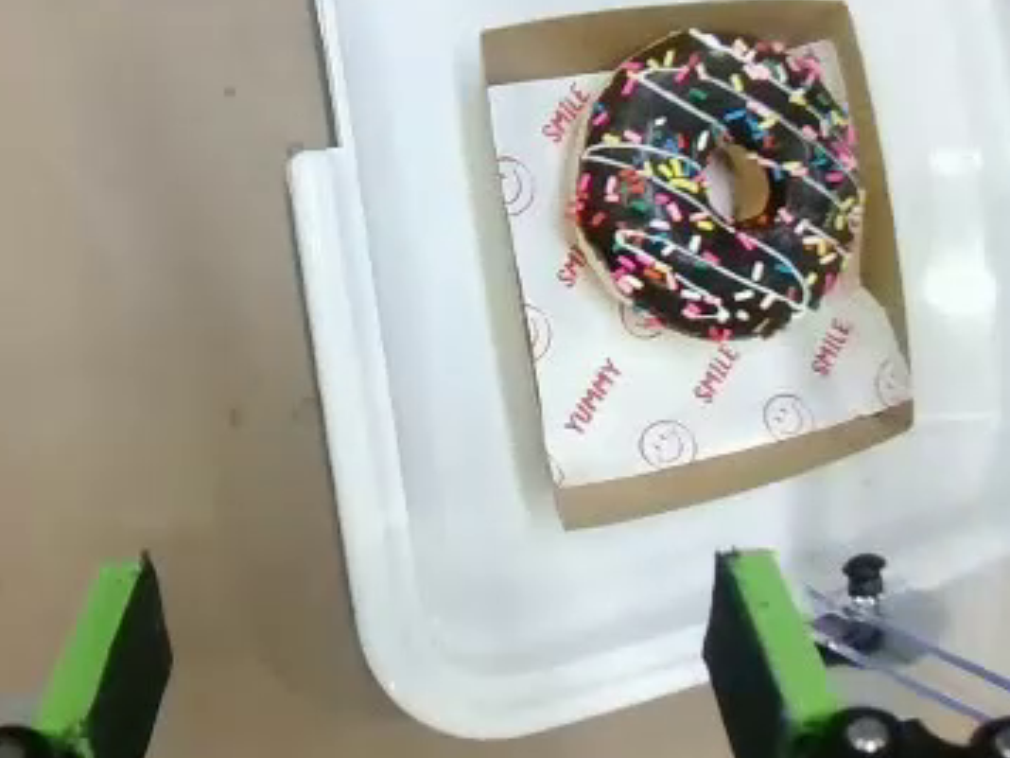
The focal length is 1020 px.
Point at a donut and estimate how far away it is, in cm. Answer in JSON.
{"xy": [713, 273], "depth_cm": 27.9}
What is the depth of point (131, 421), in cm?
29.3
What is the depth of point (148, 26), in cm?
29.6
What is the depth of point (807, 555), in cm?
32.5
